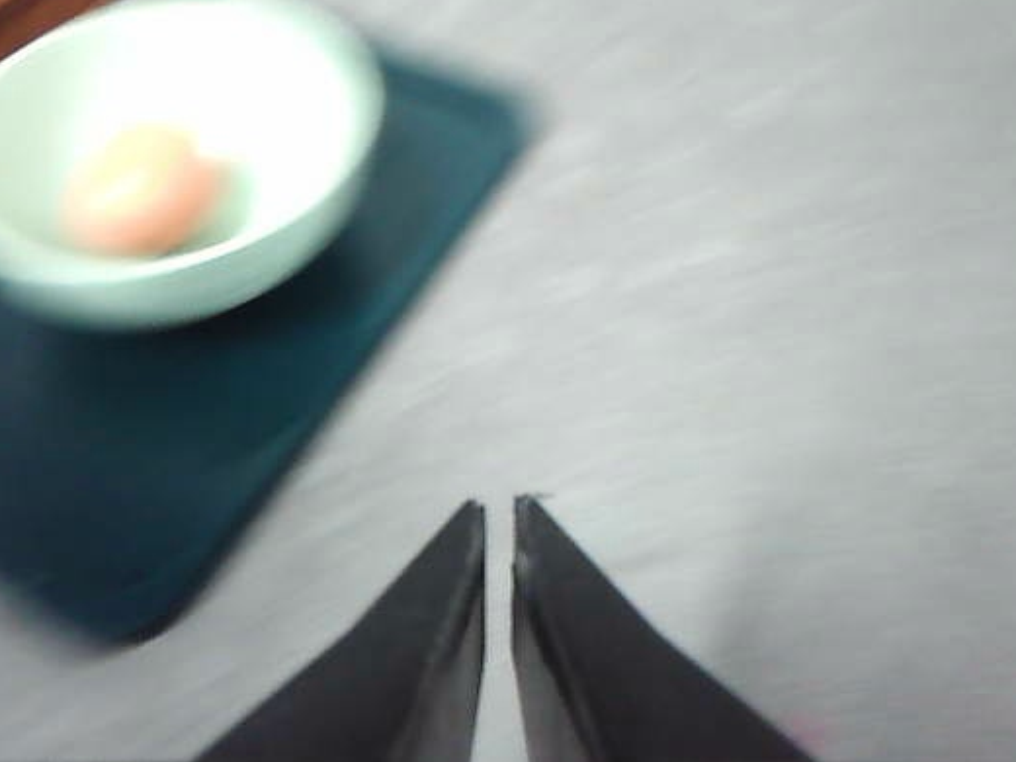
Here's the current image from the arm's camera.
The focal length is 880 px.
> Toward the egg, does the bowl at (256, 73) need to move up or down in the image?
down
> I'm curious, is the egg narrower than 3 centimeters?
No
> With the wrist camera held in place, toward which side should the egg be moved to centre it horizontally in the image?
right
